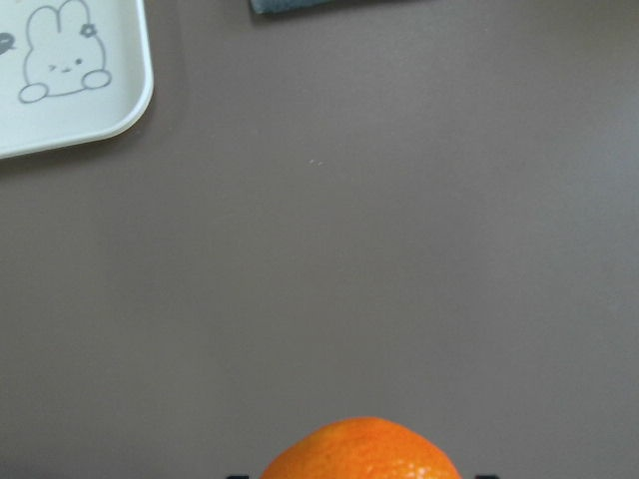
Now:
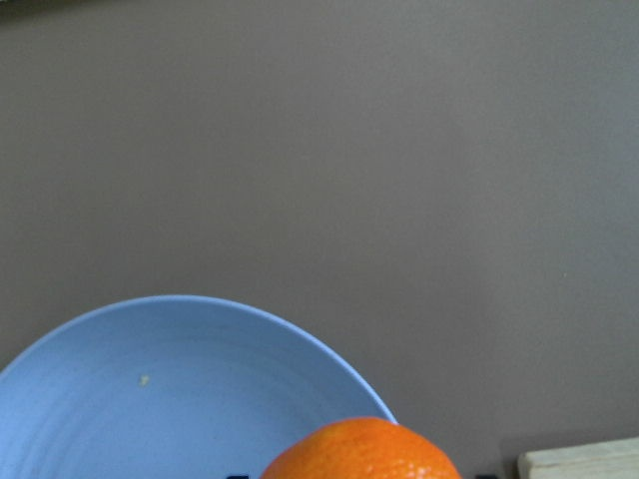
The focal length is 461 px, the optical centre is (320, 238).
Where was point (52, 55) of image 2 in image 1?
out of view
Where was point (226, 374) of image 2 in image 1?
out of view
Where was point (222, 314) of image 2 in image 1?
out of view
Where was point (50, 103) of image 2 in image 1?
out of view
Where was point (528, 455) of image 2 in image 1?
out of view
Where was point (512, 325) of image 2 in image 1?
out of view
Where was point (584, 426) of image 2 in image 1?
out of view
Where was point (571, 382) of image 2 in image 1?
out of view
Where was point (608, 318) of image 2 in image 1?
out of view
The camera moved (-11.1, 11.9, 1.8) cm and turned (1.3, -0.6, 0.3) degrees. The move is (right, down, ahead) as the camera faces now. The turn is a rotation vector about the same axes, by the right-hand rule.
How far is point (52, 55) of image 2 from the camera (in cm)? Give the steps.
In image 1: out of view, so can't triangulate
Depth ≈ 26.7 cm
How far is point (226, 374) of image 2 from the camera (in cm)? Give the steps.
In image 1: out of view, so can't triangulate
Depth ≈ 22.5 cm
